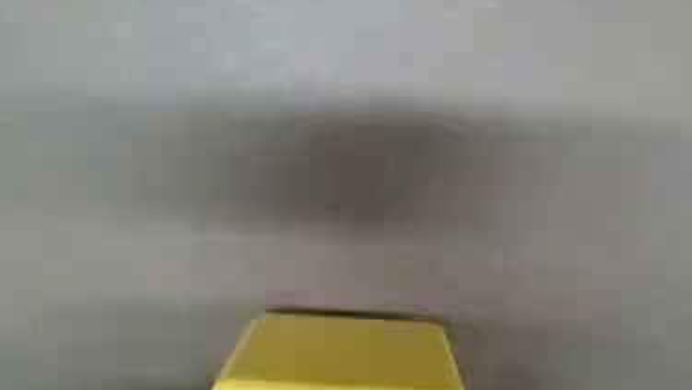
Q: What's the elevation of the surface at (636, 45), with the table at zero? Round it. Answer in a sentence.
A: Its height is 0 in.
